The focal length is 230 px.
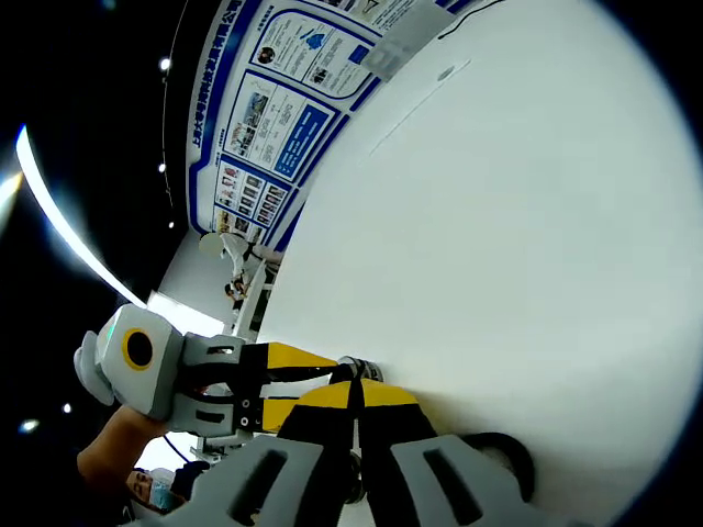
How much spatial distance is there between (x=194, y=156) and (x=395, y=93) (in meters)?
3.032

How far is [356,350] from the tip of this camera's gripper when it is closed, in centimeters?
4.7

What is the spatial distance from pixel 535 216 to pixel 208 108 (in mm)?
2886

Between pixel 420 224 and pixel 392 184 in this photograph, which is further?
pixel 392 184

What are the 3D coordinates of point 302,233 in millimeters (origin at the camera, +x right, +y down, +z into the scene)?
(-147, -107, 625)

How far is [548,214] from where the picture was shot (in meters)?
0.077

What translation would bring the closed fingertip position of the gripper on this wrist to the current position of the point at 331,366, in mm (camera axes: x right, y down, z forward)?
(-20, -2, 13)

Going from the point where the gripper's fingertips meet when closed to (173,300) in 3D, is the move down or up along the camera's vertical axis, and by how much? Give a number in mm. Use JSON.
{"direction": "down", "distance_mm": 444}

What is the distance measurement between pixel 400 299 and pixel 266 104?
2.440 m

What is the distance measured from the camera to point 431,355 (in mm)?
111

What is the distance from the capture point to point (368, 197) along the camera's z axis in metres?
0.293

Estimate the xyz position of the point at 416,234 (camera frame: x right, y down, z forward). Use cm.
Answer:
(4.5, -2.8, 16.7)

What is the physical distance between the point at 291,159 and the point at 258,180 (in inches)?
23.59

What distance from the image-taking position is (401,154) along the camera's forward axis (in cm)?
25.6

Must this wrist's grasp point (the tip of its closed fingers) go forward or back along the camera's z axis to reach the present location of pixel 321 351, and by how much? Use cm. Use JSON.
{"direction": "forward", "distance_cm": 9.8}

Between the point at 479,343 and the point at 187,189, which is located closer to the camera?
the point at 479,343

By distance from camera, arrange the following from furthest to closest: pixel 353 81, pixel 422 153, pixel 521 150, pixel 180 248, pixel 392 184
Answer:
pixel 180 248, pixel 353 81, pixel 392 184, pixel 422 153, pixel 521 150

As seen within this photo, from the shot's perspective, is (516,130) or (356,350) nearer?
(516,130)

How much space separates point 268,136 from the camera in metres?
2.050

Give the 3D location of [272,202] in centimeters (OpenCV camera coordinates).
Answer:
(-114.1, -95.3, 295.4)

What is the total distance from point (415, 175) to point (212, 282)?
14.343 feet

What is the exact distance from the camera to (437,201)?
159 millimetres

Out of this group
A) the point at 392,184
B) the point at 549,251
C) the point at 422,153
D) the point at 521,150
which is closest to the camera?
the point at 549,251

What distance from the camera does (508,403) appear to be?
6.5 centimetres

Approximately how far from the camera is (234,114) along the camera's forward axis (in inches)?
70.11

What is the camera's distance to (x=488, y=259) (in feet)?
0.339

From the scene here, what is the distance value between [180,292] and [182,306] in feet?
0.876
